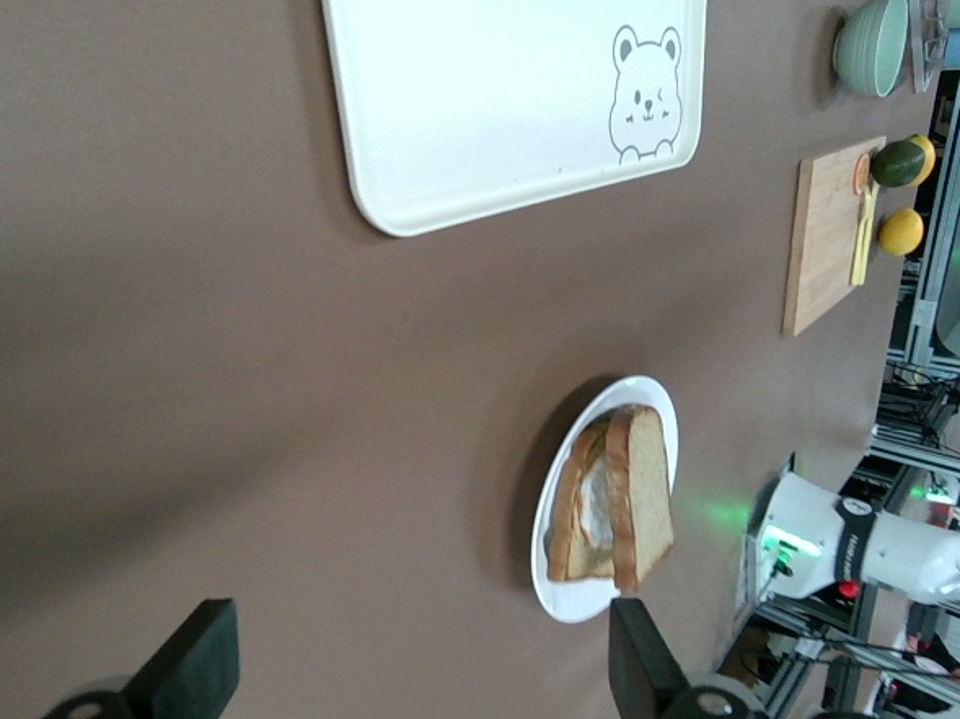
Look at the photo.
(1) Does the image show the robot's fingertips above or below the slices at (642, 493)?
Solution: Below.
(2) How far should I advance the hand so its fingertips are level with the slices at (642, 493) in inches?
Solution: Around 13.8 inches.
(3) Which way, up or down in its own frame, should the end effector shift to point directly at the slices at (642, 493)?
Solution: Down.
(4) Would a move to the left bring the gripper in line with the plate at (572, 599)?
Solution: Nope.
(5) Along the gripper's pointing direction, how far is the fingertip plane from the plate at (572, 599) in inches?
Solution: Around 15.0 inches.
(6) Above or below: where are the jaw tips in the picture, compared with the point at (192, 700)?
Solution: Above.
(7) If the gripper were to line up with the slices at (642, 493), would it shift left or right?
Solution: Right.
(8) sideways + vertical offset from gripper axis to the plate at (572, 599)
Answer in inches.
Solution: Right 4.1 inches, down 6.7 inches.
